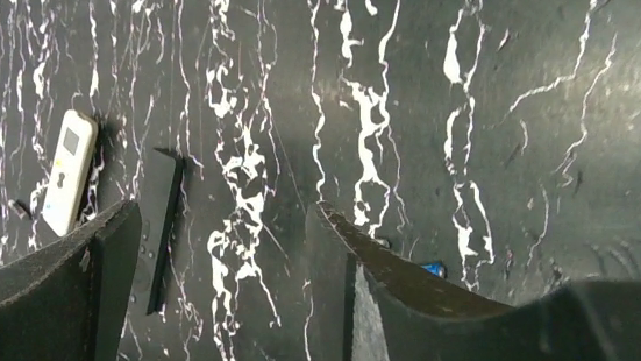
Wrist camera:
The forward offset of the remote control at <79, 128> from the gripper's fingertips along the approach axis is 264 millimeters.
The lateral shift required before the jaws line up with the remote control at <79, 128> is 157 millimeters left.
